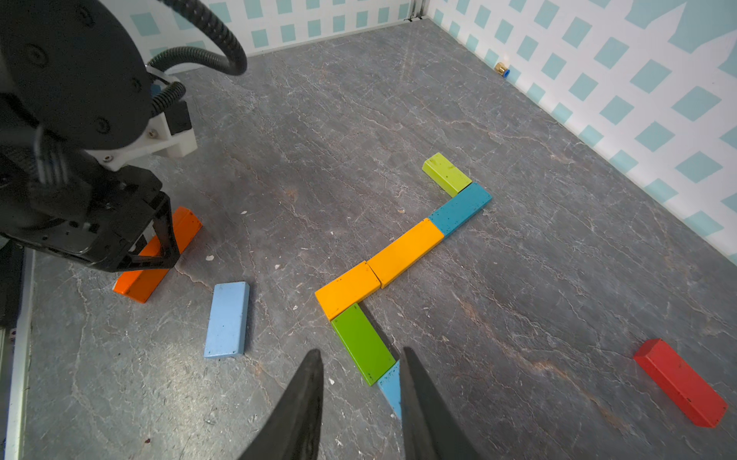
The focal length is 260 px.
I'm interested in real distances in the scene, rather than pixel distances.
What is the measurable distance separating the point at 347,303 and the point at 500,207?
23.1 cm

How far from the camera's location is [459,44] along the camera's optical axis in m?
0.542

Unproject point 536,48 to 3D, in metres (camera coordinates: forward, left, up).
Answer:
(0.468, -0.317, 0.296)

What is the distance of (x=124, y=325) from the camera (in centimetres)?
23.9

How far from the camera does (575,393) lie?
9.27 inches

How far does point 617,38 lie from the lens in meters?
0.376

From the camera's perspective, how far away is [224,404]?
0.705 ft

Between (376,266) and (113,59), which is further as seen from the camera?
(376,266)

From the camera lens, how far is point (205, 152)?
0.350 metres

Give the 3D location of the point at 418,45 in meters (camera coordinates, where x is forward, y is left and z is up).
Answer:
(0.528, -0.115, 0.339)

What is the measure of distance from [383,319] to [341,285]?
0.053m

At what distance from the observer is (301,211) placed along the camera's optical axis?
12.31 inches

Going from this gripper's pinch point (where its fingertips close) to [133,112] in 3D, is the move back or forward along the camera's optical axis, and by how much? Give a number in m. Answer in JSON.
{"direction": "forward", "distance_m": 0.026}

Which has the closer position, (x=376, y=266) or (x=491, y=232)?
(x=376, y=266)

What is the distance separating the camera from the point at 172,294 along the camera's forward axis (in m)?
0.255

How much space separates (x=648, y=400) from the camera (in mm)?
237

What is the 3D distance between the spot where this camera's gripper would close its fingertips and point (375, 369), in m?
0.144

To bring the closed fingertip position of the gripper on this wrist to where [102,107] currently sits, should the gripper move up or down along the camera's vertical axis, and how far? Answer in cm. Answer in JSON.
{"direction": "up", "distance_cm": 9.7}

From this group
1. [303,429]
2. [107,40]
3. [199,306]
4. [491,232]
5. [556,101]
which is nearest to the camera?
[303,429]

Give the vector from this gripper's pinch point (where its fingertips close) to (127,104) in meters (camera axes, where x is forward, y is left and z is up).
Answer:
(0.022, 0.108, 0.101)

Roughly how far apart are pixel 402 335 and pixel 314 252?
0.123 meters

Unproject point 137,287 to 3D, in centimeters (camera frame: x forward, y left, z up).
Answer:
(24.0, 21.0, -5.7)

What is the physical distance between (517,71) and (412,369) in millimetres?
611

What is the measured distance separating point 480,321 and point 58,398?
1.226 feet

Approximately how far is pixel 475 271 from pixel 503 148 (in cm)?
20.7

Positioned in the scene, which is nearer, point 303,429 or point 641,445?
point 303,429

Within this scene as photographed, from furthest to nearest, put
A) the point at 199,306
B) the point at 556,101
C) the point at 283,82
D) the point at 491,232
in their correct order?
the point at 556,101 > the point at 283,82 > the point at 491,232 > the point at 199,306
